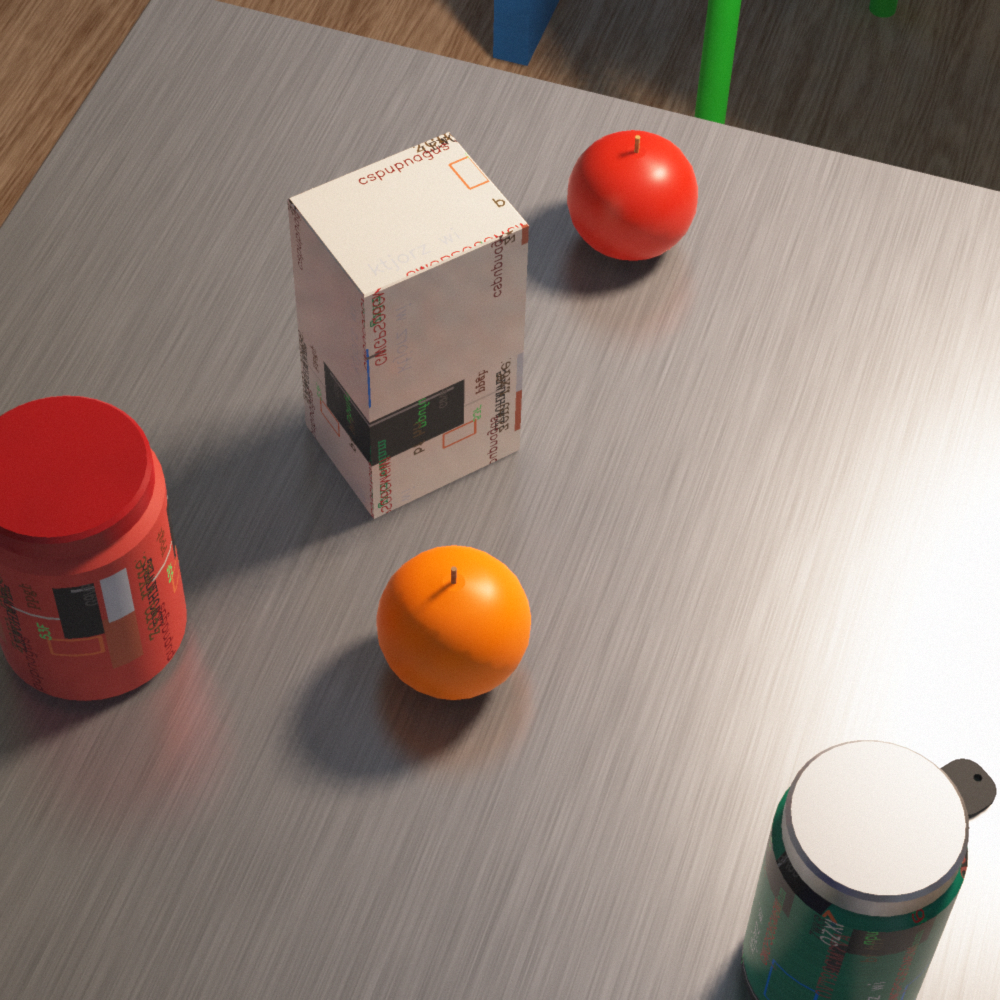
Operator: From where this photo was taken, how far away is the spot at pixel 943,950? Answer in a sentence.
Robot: The range from the camera to the spot at pixel 943,950 is 93.2 cm.
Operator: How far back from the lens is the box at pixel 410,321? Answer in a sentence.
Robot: The estimated depth of the box at pixel 410,321 from the camera is 96.5 cm.
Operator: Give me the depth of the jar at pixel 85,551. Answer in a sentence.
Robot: The jar at pixel 85,551 sits 91.0 cm from the camera.
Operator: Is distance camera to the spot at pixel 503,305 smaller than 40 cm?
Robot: no
